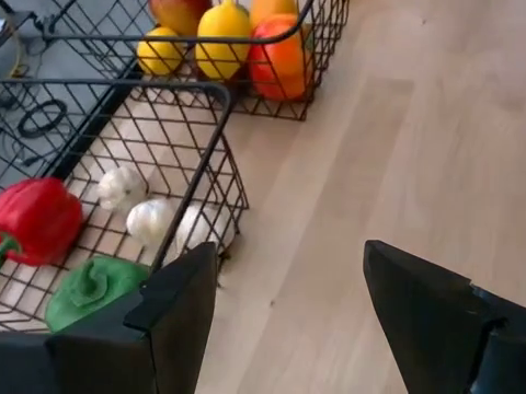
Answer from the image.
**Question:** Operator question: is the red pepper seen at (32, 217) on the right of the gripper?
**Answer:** No

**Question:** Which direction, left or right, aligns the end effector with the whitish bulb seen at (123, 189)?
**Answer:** Left

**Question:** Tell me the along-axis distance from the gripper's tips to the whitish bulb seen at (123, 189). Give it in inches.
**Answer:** 9.2 inches

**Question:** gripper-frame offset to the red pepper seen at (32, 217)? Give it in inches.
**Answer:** Left: 8.4 inches / down: 2.7 inches / forward: 7.8 inches

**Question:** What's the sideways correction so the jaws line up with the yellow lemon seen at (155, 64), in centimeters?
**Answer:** Left: 13.7 centimeters

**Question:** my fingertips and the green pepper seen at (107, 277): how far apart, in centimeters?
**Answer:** 18.8 centimeters

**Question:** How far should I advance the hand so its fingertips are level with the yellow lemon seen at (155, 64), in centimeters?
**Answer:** 37.3 centimeters

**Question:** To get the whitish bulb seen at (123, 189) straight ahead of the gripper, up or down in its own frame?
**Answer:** Down

